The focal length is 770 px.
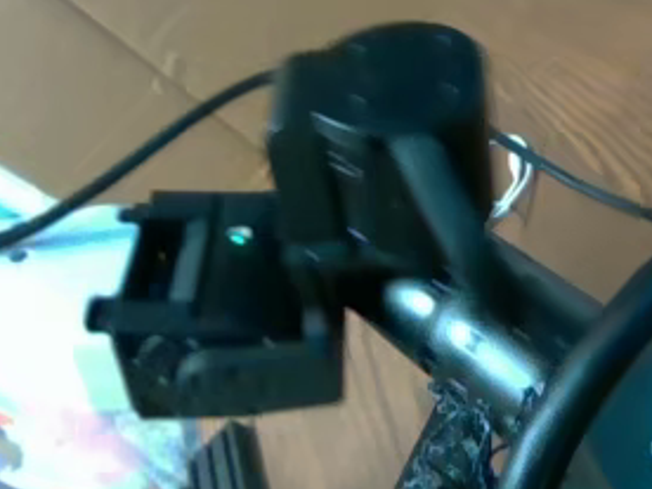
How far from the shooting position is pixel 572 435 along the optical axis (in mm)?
72

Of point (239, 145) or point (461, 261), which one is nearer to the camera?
point (461, 261)

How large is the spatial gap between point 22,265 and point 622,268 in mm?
389

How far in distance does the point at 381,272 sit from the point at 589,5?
580mm

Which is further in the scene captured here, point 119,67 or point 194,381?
point 119,67

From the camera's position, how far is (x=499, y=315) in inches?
9.18

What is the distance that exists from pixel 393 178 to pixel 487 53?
25.32 inches

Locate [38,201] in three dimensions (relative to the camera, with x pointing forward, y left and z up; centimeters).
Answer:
(99.6, 33.2, 5.4)

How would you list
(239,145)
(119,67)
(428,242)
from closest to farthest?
(428,242), (119,67), (239,145)

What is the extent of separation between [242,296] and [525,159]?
0.45 m

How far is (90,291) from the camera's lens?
0.905ft

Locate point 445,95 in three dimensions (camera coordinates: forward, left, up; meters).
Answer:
(0.215, -0.034, 0.043)

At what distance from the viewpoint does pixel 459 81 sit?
218mm

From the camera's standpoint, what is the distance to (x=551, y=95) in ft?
2.25

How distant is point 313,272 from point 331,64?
6.7cm

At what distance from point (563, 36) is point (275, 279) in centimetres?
55.3

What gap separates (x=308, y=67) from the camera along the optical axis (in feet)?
0.75

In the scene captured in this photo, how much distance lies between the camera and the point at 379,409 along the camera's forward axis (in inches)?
24.99

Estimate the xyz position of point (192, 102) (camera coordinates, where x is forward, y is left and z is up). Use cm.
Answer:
(96.7, 15.6, 17.3)

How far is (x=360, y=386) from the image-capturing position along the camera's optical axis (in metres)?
0.67

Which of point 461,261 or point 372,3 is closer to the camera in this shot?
point 461,261

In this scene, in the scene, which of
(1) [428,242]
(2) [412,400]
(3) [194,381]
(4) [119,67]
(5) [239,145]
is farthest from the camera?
(5) [239,145]

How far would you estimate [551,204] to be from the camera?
1.994 ft
